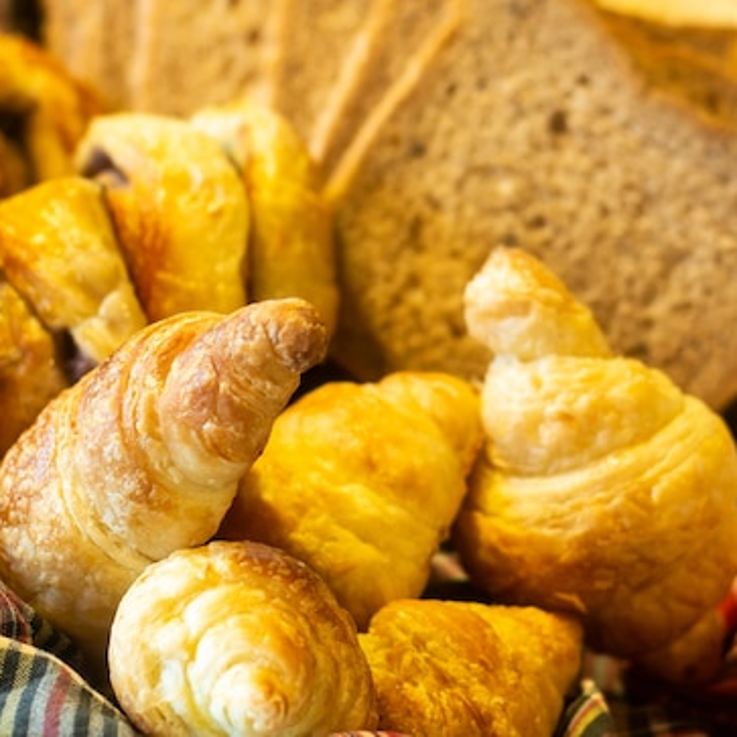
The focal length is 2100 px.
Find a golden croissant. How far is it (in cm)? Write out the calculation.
Location: (593, 476)
Endpoints: (488, 260), (695, 675)
Apparent size = √((695 − 488)² + (675 − 260)²) = 464 px
Actual size ≈ 7.9 cm
Distance from the camera = focal length × actual size / apparent size = 2100 × 7.9 / 464 = 35.8 cm
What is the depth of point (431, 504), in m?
0.35
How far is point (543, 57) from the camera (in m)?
0.47
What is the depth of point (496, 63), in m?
0.47
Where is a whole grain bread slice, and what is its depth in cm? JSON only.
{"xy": [575, 199], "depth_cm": 46.2}
